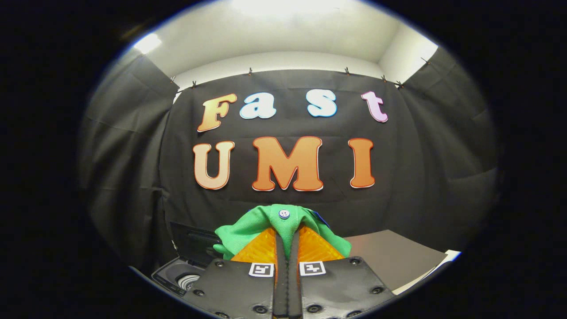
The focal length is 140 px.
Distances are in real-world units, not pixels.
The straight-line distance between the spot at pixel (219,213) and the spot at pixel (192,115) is 82.0 cm.
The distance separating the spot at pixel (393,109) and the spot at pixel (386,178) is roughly 56.7 cm.
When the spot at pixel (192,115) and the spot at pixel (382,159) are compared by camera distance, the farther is the spot at pixel (192,115).
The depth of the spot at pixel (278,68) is 93.1 cm.
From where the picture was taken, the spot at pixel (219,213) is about 69.0 cm away.
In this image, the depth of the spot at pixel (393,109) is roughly 72.5 cm.
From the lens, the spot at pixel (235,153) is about 73.6 cm away.
